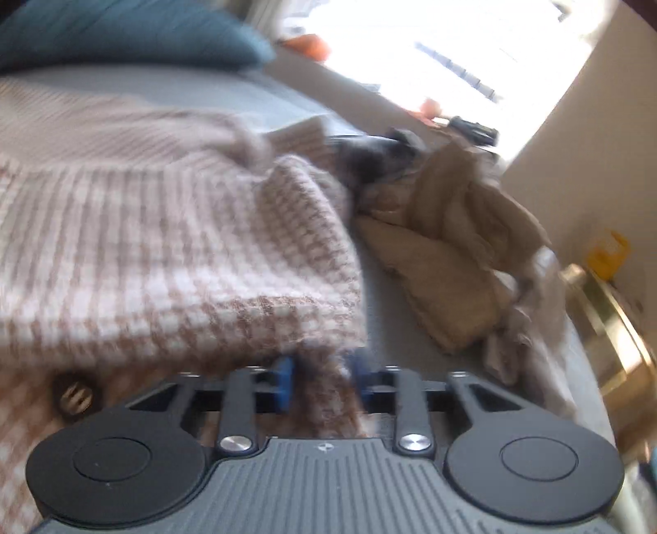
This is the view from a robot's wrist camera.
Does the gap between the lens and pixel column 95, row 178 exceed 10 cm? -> yes
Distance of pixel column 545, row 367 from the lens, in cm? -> 26.4 cm
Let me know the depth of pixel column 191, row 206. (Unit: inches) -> 6.9 in
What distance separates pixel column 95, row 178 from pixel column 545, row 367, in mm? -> 431 mm
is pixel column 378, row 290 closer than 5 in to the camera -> no
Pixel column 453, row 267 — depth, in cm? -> 30.1 cm
